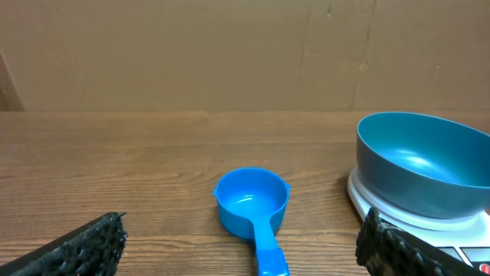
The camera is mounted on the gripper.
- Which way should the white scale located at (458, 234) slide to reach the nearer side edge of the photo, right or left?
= right
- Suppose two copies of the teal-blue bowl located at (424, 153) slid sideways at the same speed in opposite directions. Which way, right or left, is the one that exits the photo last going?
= left
